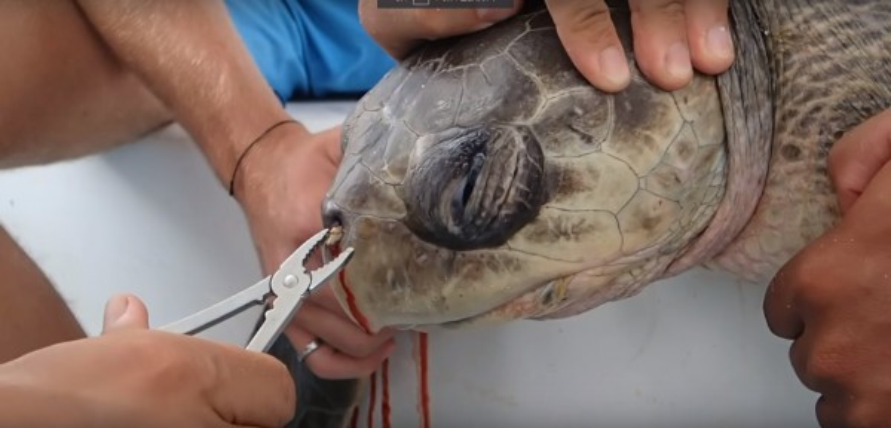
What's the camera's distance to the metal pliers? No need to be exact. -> roughly 72 centimetres
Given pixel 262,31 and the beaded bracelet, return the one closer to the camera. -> the beaded bracelet
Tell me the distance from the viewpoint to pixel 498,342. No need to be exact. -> roughly 96 centimetres
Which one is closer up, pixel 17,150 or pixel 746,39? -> pixel 746,39
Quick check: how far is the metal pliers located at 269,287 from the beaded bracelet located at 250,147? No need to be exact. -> roughly 27 centimetres
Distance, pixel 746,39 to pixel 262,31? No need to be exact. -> roughly 44 centimetres
